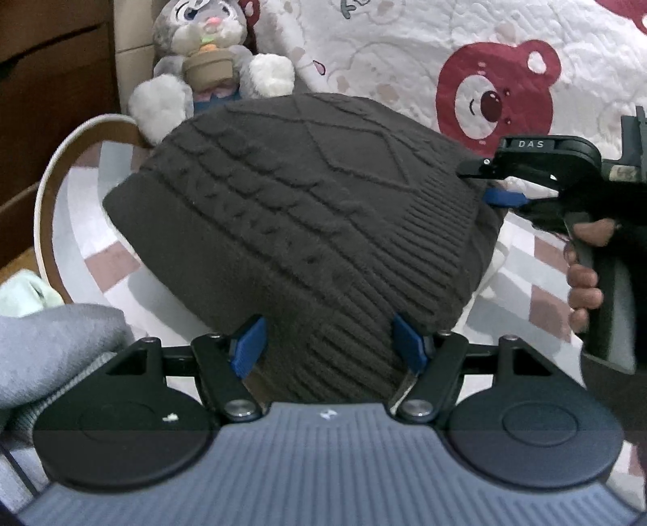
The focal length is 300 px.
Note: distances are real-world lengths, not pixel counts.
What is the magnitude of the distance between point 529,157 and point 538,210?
0.070 metres

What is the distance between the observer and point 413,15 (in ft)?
1.251

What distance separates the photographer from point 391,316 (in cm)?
14.4

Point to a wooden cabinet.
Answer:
(49, 81)

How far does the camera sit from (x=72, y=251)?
0.260 meters

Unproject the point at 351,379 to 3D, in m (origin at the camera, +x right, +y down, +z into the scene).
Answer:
(0.011, 0.059, 0.128)

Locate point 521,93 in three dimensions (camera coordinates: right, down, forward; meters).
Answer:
(0.305, -0.245, 0.352)

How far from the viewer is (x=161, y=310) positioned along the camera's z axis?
0.239 m

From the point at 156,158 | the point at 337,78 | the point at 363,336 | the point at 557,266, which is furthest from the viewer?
the point at 337,78

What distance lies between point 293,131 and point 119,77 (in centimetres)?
53.8

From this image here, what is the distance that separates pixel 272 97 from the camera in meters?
0.269

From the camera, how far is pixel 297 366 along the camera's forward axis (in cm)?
13.8

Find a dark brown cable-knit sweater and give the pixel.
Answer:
(316, 227)

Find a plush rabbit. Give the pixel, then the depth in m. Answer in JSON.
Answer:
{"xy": [206, 61], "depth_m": 0.404}

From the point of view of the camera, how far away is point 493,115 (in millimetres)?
402

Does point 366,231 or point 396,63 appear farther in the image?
point 396,63

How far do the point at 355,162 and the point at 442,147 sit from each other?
0.115 m

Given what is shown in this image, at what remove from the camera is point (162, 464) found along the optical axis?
0.038 metres

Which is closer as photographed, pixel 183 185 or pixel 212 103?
pixel 183 185

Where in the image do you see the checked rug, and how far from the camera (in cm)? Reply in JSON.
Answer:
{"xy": [117, 259], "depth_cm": 27.7}

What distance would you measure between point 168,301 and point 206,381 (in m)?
0.211
